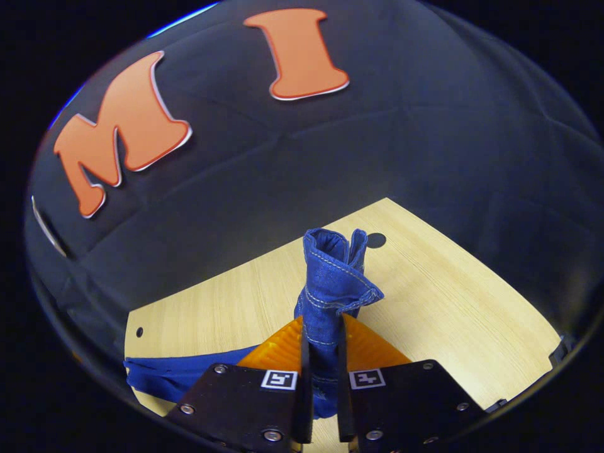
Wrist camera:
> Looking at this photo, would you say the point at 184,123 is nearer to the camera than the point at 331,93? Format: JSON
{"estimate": true}
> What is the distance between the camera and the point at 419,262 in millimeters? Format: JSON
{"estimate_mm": 380}
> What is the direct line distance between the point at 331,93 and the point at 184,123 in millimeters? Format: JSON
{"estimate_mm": 296}
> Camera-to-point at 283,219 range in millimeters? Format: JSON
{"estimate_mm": 529}
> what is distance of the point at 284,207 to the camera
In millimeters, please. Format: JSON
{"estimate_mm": 504}
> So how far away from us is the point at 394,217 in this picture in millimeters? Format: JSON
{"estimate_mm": 536}
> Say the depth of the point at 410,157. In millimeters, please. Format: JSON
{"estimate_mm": 505}
